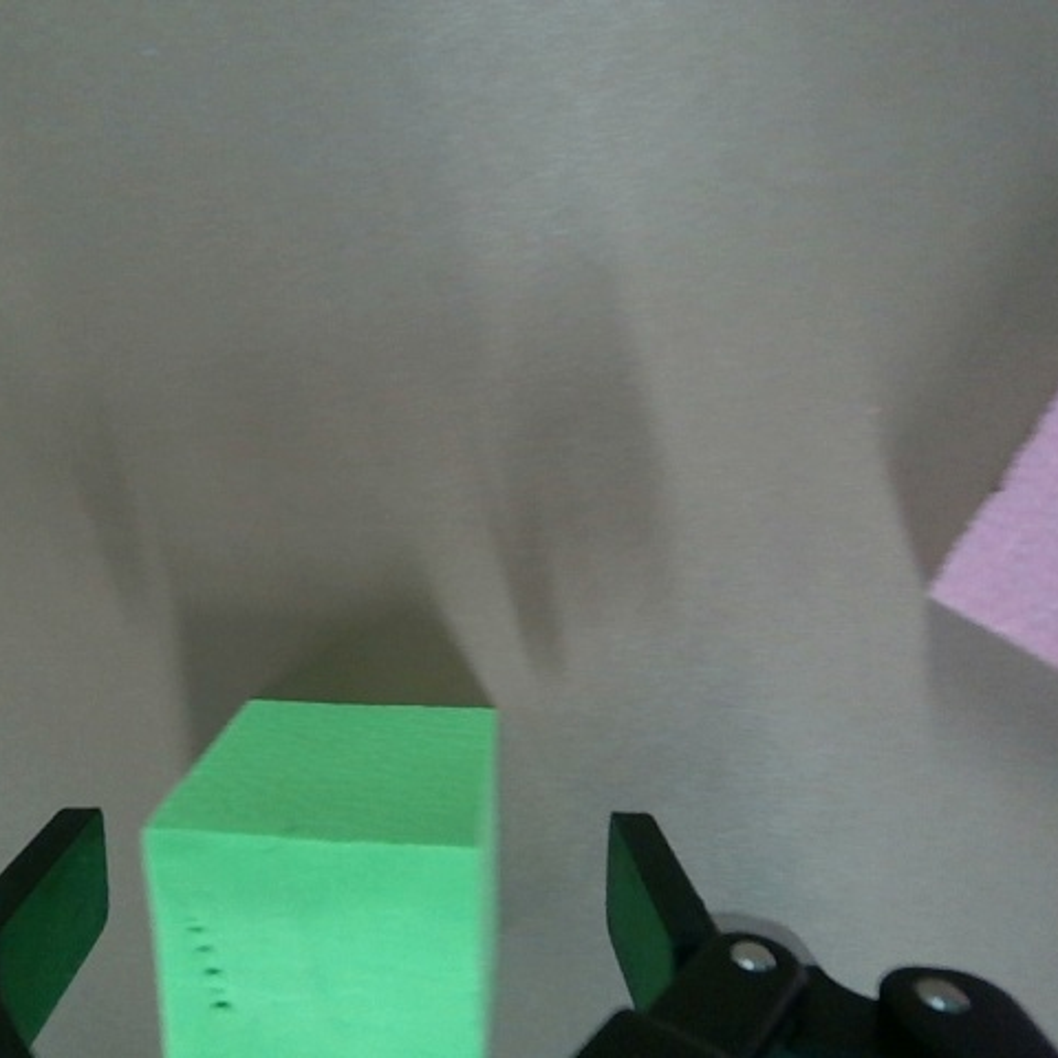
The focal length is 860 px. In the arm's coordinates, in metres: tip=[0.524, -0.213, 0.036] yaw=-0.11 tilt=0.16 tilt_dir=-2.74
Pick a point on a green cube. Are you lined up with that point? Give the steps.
Green cube: pixel (325, 904)
Going straight down, the gripper lands at: (356, 861)
Gap right in the picture ≈ -0.002 m
Gap up in the picture ≈ 0.001 m
Picture right, in the arm's axes = (cos(yaw), sin(yaw)) = (cos(-0.11), sin(-0.11)) = (0.994, -0.110)
Picture up, in the arm's axes = (-sin(yaw), cos(yaw)) = (0.110, 0.994)
Move = gap right × picture right + gap up × picture up = -0.002 × (0.994, -0.110) + 0.001 × (0.110, 0.994) = (-0.002, 0.001) m
Goal = tip + move = (0.524, -0.213) + (-0.002, 0.001) = (0.522, -0.212) m
Length of the move = √((-0.002)² + 0.001²) = 0.002 m
Lined up (within 0.02 m)? 0.002 < 0.02, so yes
